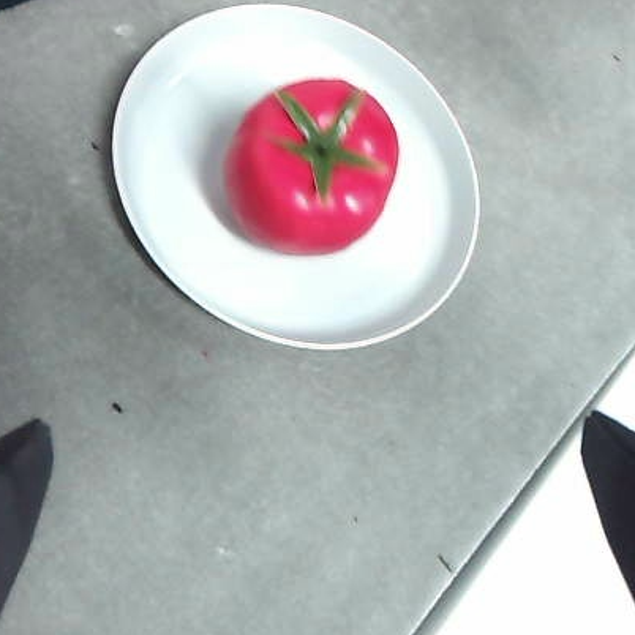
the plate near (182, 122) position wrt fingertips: left by 7 cm, up by 1 cm, forward by 25 cm
